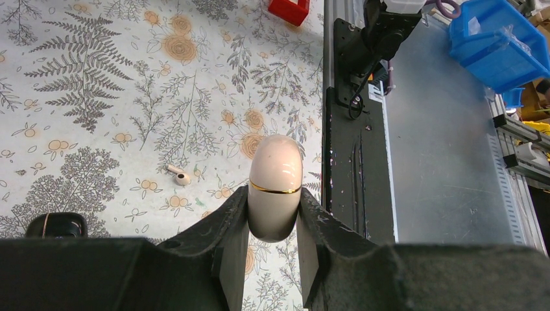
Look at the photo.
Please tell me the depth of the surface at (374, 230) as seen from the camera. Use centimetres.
42.4 centimetres.
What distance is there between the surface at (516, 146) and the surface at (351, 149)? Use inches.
22.3 inches.
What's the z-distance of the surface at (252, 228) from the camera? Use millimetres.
120 millimetres.
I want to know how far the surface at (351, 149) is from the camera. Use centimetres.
46.0 centimetres.
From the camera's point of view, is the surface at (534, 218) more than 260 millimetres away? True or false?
True.
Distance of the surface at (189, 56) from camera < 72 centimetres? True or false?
True.
